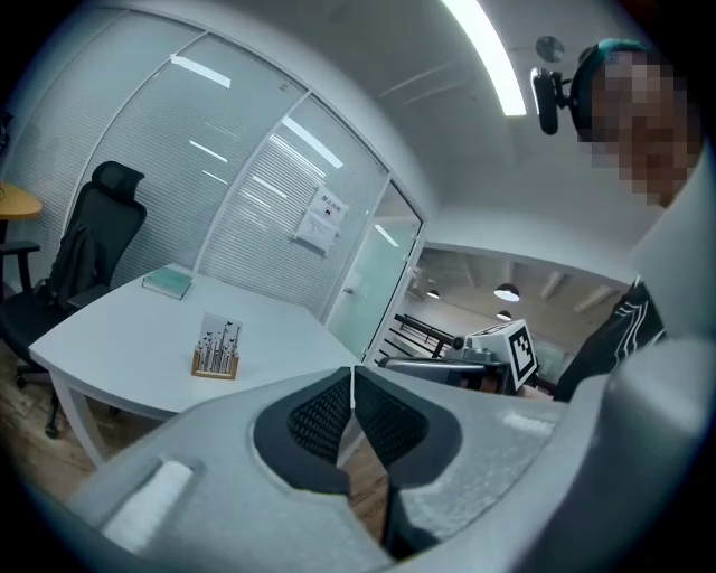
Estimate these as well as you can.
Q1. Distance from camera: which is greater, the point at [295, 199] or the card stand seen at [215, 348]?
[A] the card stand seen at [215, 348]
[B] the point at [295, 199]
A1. [B] the point at [295, 199]

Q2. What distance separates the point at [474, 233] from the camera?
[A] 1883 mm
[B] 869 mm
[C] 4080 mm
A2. [A] 1883 mm

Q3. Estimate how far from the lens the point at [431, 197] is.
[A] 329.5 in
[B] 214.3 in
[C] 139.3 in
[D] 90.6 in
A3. [D] 90.6 in

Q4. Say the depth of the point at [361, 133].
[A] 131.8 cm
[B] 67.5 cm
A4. [A] 131.8 cm

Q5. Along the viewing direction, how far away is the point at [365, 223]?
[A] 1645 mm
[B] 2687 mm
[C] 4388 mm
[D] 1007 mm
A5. [A] 1645 mm

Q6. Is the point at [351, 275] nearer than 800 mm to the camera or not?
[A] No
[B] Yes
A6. [A] No

